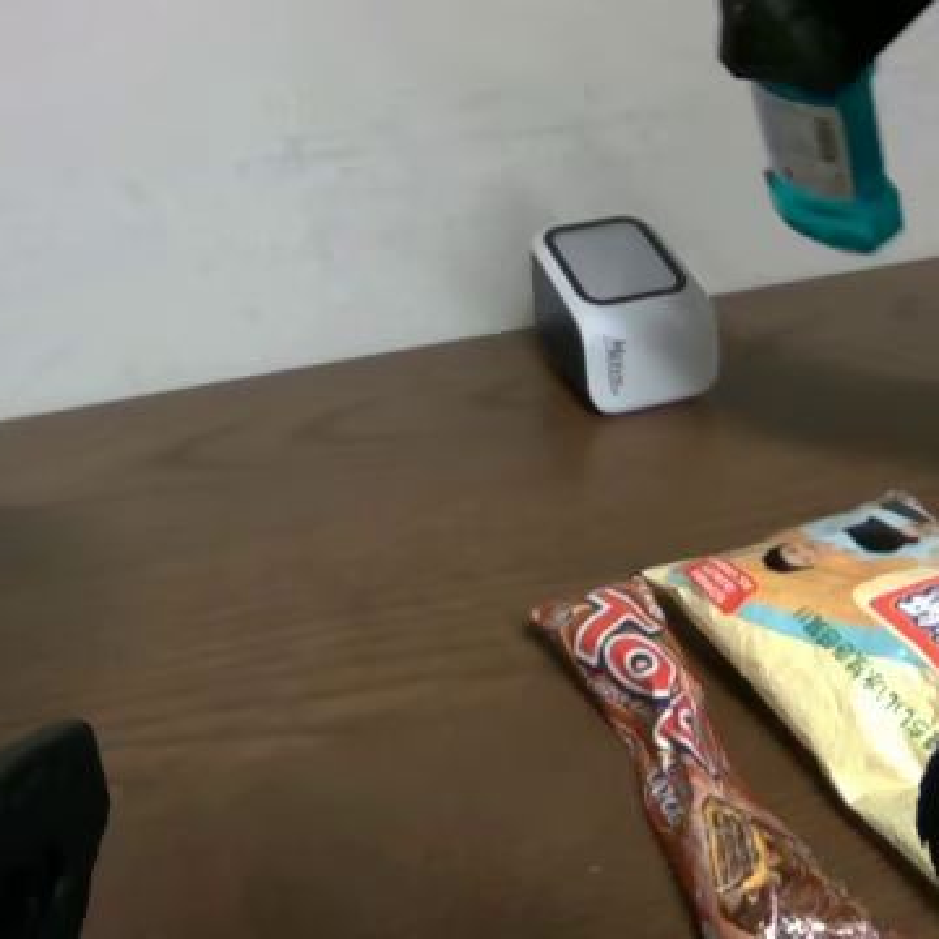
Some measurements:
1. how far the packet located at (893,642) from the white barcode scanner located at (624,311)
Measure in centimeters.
about 26.9 centimeters
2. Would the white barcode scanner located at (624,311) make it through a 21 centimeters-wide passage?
yes
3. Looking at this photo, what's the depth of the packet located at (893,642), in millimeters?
about 283 millimeters
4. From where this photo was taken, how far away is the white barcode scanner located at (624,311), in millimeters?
about 497 millimeters
